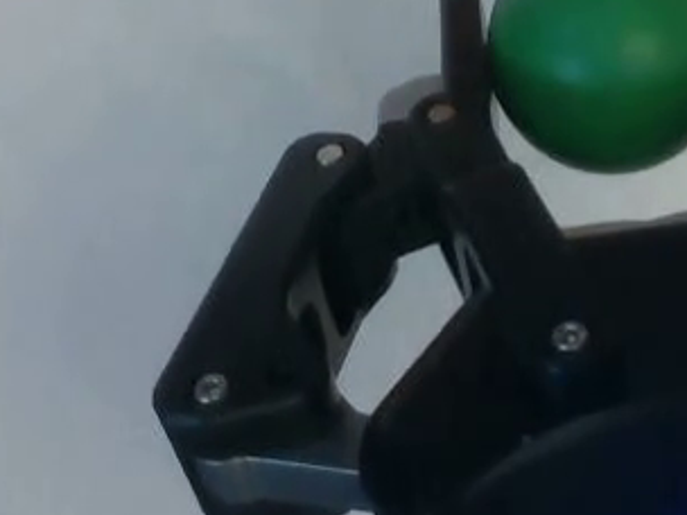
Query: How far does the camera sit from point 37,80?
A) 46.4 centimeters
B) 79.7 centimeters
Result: A
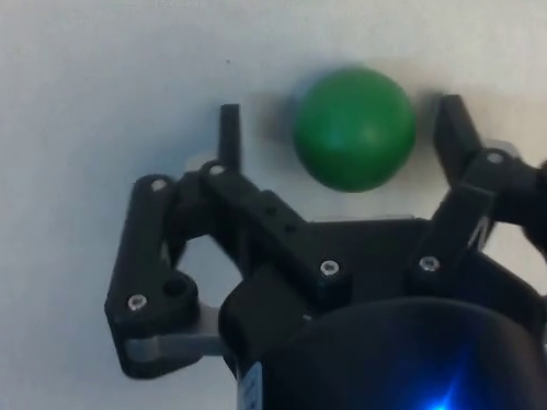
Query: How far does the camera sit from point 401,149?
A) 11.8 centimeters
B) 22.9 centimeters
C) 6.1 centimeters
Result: B
